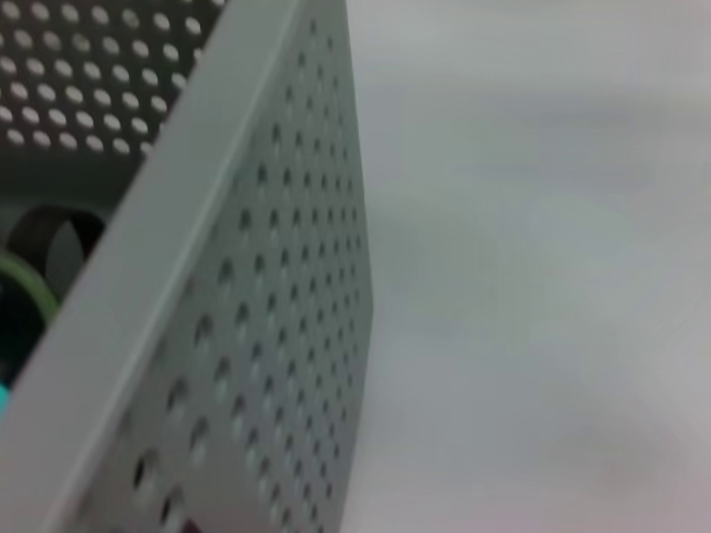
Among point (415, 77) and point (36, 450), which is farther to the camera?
point (415, 77)

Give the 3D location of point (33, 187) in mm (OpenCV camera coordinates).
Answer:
(-116, -29, 303)

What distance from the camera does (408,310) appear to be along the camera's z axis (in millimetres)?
269

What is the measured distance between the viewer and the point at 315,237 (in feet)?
0.55

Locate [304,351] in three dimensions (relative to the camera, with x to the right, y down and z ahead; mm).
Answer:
(-10, 17, 164)

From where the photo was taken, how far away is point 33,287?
163 millimetres

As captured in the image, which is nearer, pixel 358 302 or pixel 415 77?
pixel 358 302

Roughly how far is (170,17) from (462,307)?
124 mm

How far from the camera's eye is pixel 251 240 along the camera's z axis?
12.8 centimetres

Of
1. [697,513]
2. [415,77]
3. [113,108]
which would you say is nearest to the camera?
[697,513]

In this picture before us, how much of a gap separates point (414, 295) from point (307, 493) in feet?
0.36

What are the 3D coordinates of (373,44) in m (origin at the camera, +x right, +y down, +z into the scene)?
(0.008, -0.097, 0.363)

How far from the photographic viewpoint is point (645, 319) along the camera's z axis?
25.7 centimetres

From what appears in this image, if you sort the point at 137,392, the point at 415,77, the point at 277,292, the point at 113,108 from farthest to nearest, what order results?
1. the point at 415,77
2. the point at 113,108
3. the point at 277,292
4. the point at 137,392

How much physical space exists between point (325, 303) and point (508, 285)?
0.11m

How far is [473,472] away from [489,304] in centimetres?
5.8

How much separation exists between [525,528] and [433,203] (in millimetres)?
121

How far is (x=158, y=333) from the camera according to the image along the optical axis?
0.08 meters

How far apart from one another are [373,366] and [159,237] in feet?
0.57

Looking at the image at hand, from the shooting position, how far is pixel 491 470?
23.1 centimetres

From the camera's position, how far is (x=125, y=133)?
0.28m

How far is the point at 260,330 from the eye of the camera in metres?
0.14

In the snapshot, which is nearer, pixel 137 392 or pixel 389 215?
pixel 137 392
